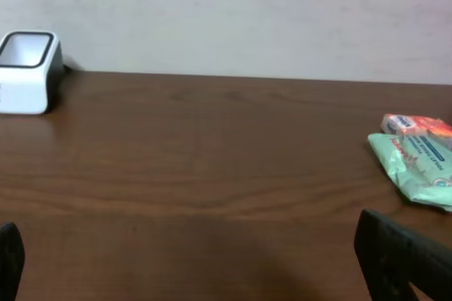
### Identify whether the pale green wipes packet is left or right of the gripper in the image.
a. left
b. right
b

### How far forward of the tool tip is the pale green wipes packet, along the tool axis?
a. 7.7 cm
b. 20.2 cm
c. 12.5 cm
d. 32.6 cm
b

